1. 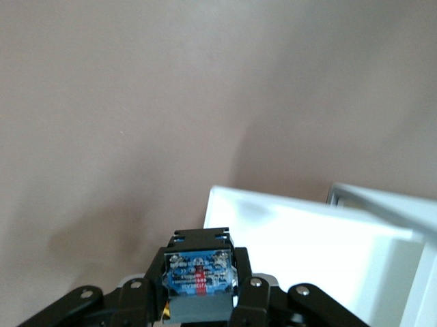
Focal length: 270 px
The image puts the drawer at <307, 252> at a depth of 11 inches.
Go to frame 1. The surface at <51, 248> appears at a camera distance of 13 inches.
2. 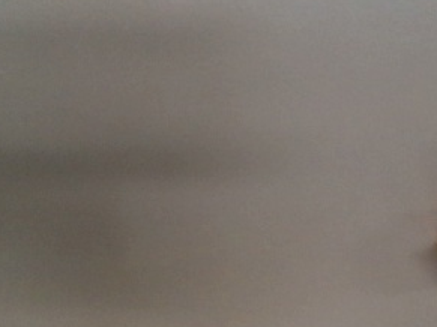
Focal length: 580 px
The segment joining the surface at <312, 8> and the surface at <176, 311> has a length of 13 inches.
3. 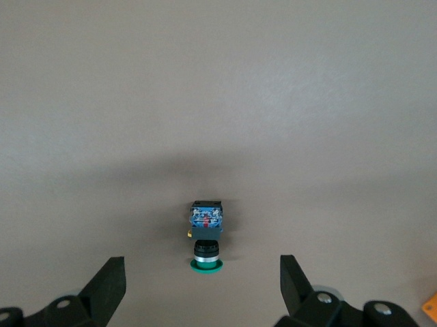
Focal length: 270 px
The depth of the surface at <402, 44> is 11 inches.
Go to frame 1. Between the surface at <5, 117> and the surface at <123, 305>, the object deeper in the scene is the surface at <5, 117>.
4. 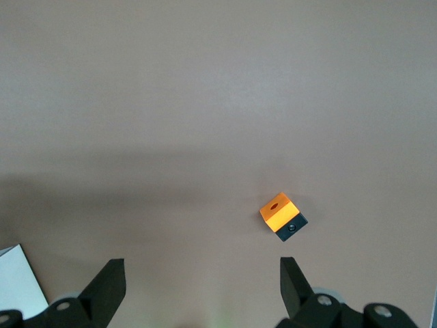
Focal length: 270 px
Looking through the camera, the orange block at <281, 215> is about 22 inches away.
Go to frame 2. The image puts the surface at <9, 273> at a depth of 24 inches.
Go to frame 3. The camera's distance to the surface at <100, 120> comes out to 12 inches.
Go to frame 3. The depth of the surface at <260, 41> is 11 inches.
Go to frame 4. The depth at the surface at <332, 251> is 26 inches.
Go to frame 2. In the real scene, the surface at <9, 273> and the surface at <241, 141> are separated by 11 inches, point to point.
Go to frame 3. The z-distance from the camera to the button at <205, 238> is 12 inches.
